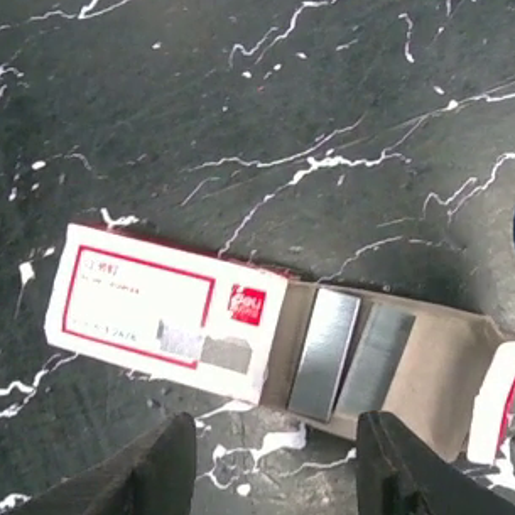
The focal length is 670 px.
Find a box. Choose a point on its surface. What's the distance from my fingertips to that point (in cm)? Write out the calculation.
Where the fingertips would meet: pixel (275, 424), depth: about 14.9 cm
Box: pixel (255, 335), depth: about 18.3 cm
Forward = object depth - fingertip depth = 18.3 - 14.9 = 3.4 cm
Right of the fingertips: about -0.7 cm
Down from the fingertips: about -2.1 cm
Distance = sqrt(forward^2 + right^2 + down^2) = sqrt(3.4^2 + (-0.7)^2 + (-2.1)^2) = 4.1 cm
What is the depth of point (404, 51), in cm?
18.2
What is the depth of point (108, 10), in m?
0.198
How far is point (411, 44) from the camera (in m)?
0.181
